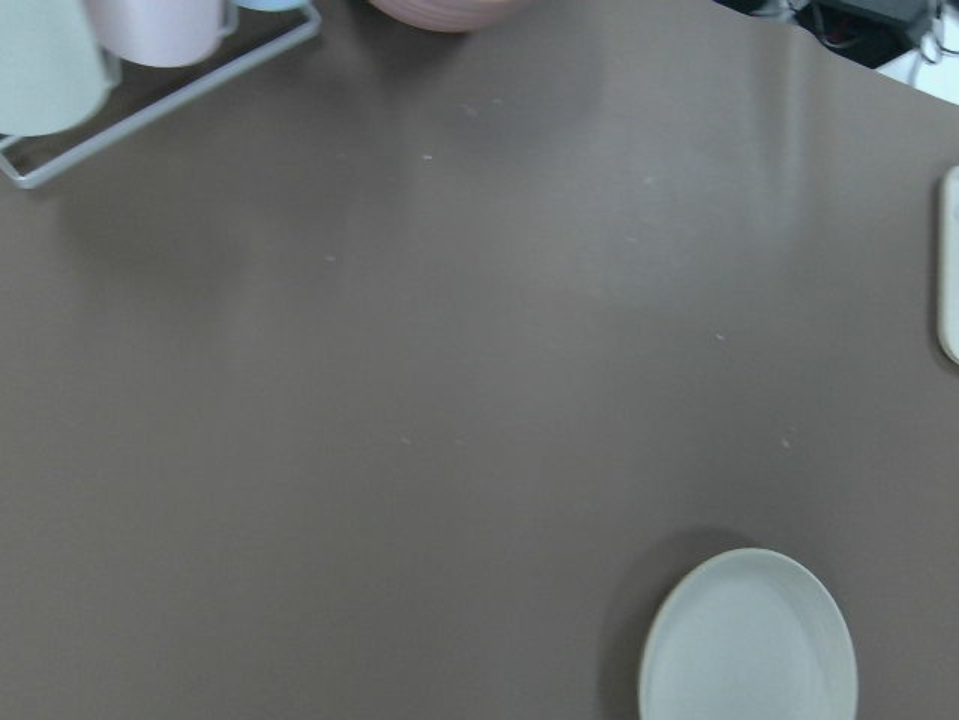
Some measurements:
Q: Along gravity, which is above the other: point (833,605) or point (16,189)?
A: Point (833,605).
